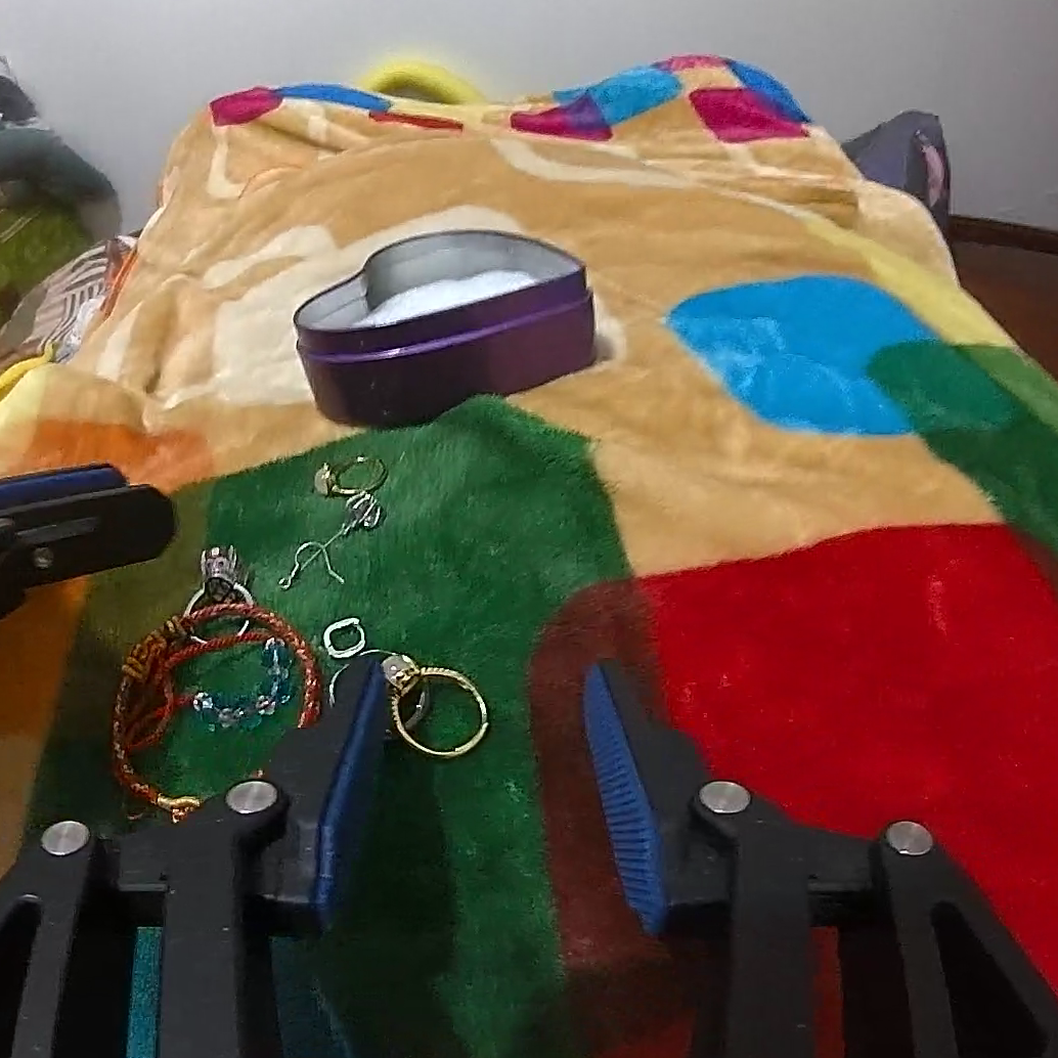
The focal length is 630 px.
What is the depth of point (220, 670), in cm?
14.5
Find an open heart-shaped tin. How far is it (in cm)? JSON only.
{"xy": [446, 326], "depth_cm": 18.6}
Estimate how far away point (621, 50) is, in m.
1.071
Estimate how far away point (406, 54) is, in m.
1.134
